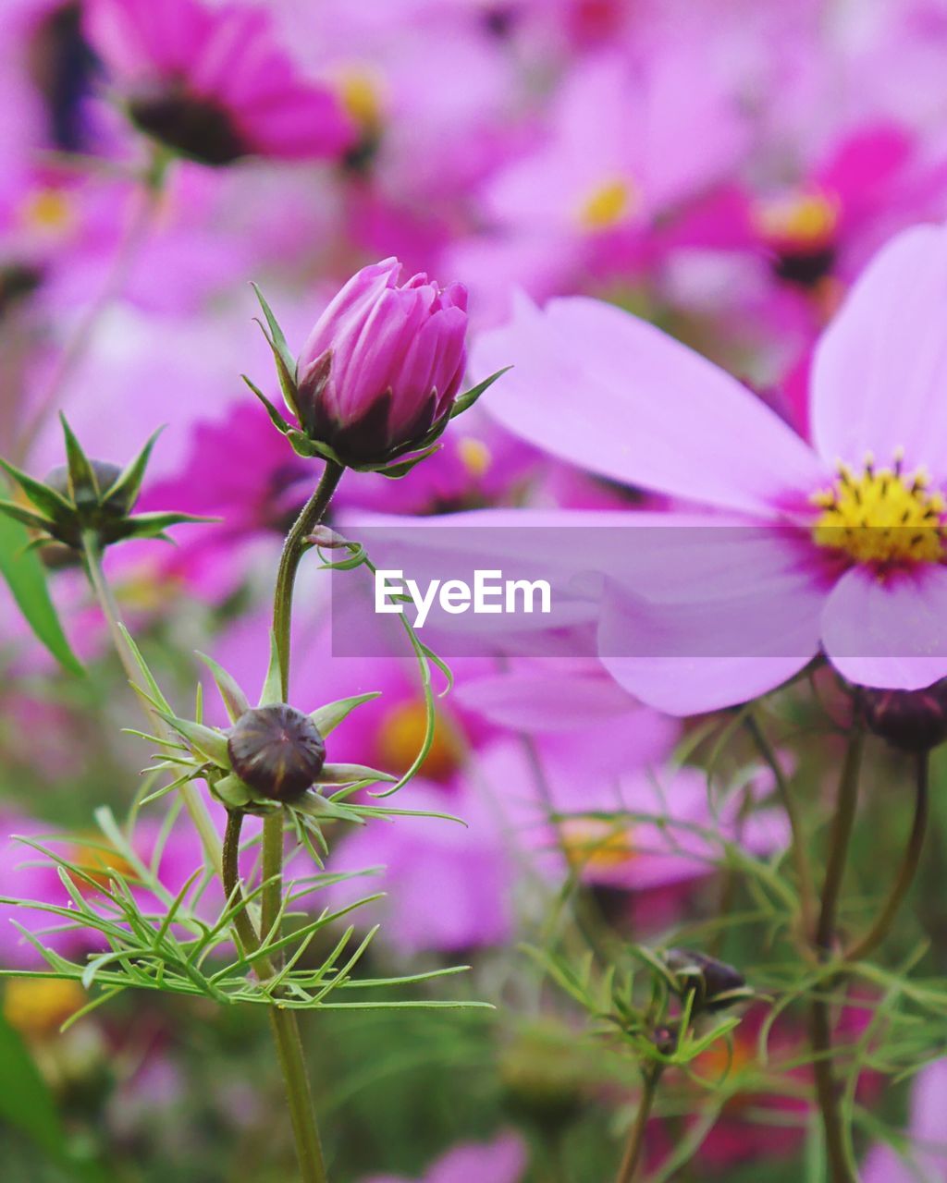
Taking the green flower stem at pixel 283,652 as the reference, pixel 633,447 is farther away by 7.4 cm.
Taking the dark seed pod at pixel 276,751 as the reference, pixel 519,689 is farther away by 6.9 cm.
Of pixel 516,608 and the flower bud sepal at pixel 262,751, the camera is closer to the flower bud sepal at pixel 262,751.
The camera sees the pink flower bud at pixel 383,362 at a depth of 20.2 cm.
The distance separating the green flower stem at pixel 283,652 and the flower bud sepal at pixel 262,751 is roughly 1.2 cm.
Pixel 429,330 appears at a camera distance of 20.4 cm.
